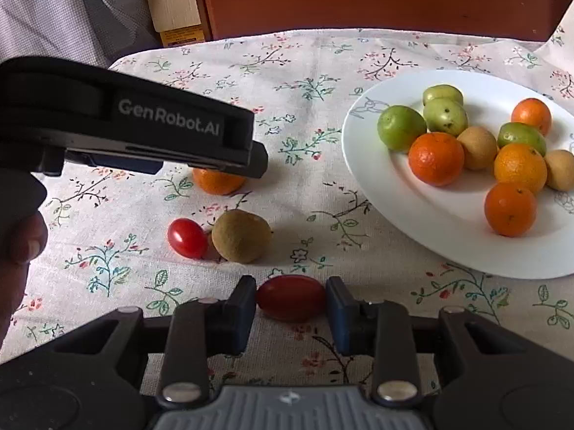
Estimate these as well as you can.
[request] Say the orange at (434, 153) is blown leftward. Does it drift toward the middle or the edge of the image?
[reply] the middle
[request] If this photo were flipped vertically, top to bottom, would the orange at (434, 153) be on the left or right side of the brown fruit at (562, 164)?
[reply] left
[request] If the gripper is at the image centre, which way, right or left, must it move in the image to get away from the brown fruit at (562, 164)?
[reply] left
